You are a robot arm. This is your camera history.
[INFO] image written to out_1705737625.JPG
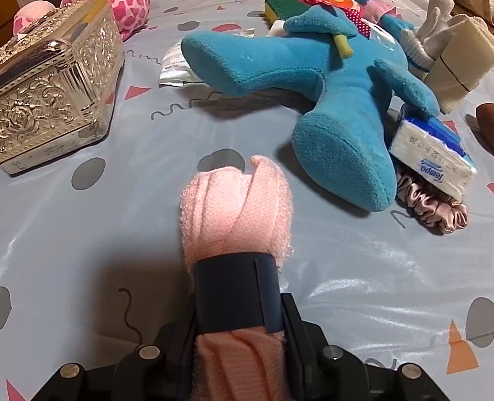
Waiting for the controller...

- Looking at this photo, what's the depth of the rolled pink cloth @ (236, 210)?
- 105 mm
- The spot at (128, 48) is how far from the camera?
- 298 mm
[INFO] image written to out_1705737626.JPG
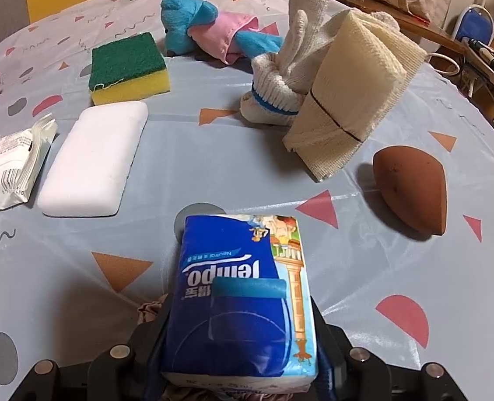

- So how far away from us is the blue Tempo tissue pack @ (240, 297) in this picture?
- 90 mm
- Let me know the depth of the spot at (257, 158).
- 177 mm
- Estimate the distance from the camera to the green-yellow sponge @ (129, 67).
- 199 mm
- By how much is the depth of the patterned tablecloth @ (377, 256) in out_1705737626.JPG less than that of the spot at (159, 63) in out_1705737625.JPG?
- 120 mm
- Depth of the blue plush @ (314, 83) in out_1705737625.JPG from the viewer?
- 166 mm
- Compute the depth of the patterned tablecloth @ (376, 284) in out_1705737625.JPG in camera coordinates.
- 120 mm
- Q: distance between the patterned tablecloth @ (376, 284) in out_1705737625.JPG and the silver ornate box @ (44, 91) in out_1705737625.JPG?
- 238 mm
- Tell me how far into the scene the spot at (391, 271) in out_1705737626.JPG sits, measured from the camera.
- 132 mm
